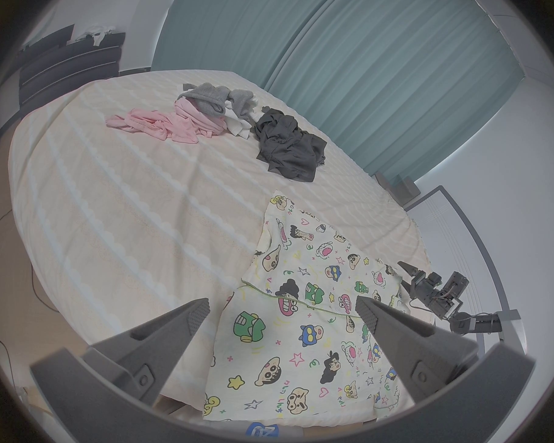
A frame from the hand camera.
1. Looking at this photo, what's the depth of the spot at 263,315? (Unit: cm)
Roughly 22 cm from the viewpoint.
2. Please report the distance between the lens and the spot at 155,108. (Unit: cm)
The spot at 155,108 sits about 33 cm away.
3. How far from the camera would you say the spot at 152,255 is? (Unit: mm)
Close to 192 mm.
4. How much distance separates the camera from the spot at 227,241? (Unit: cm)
Estimated at 27 cm.
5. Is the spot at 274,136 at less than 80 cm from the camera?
yes
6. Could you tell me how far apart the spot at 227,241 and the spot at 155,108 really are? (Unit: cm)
They're about 46 cm apart.
